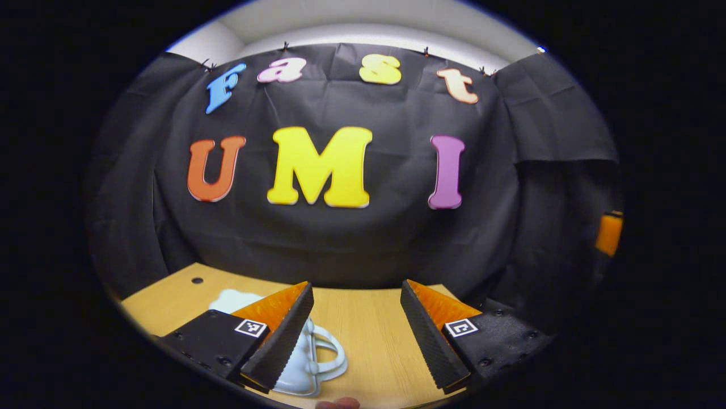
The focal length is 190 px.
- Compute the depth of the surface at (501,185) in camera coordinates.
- Approximately 57.0 cm
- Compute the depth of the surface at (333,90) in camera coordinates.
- Approximately 53.3 cm
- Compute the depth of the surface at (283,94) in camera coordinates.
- Approximately 51.6 cm
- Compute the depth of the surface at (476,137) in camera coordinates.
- Approximately 56.6 cm
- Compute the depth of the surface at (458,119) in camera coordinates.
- Approximately 56.7 cm
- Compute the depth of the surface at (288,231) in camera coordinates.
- Approximately 54.7 cm
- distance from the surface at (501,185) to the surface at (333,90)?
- Approximately 77.8 cm
